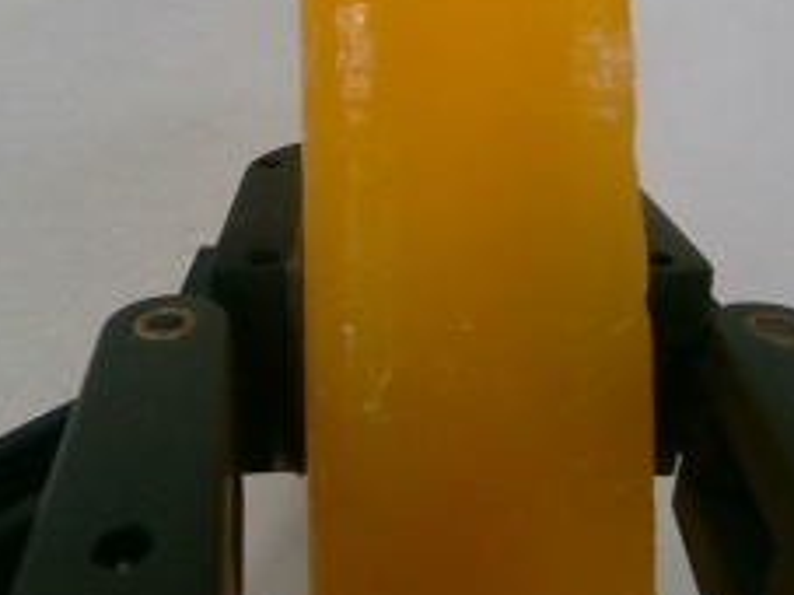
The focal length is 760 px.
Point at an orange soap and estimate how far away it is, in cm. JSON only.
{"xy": [477, 323], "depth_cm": 7.4}
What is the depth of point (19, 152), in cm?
16.2
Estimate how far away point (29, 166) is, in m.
0.161
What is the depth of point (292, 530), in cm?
15.1
